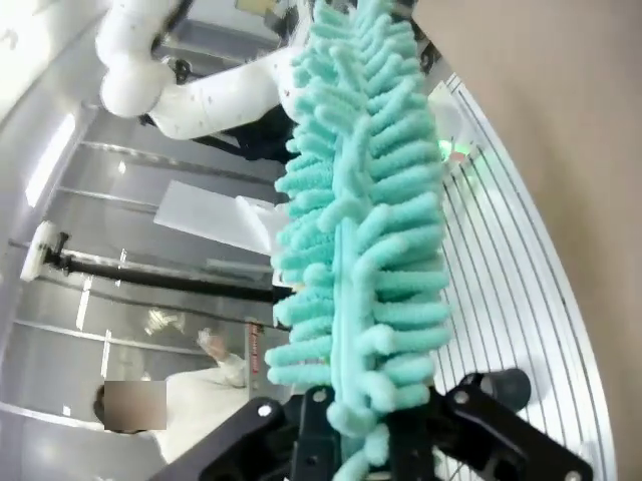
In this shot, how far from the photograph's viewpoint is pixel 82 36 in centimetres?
216.7

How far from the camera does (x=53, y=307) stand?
2.113 meters

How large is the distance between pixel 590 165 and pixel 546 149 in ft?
0.225

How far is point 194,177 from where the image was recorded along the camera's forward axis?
2881mm

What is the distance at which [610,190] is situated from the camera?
27.5cm

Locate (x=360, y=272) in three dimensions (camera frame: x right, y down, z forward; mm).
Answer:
(13, 6, 102)

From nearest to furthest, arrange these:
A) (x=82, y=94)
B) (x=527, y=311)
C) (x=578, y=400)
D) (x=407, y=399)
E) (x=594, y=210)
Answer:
(x=407, y=399)
(x=594, y=210)
(x=578, y=400)
(x=527, y=311)
(x=82, y=94)

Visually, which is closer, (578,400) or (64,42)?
(578,400)

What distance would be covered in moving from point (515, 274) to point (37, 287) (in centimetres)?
283.1

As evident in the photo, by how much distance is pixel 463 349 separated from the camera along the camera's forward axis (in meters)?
0.611

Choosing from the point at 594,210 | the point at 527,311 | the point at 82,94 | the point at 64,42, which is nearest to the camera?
the point at 594,210

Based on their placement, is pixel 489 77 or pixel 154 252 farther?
pixel 154 252

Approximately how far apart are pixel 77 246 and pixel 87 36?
176.4cm

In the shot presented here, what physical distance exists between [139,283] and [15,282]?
259.5 cm

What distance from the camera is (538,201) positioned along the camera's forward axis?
0.367m

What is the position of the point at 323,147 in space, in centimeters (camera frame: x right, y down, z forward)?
(0.3, -3.7, 12.6)

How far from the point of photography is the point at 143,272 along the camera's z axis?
428 mm

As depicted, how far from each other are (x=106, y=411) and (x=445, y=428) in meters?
1.348

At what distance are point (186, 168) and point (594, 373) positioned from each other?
305.9 cm

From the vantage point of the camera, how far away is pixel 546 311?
1.500ft

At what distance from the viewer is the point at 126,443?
6.424ft

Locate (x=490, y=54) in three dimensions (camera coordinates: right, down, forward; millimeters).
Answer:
(259, -291, 443)

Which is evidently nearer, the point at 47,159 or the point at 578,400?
the point at 578,400
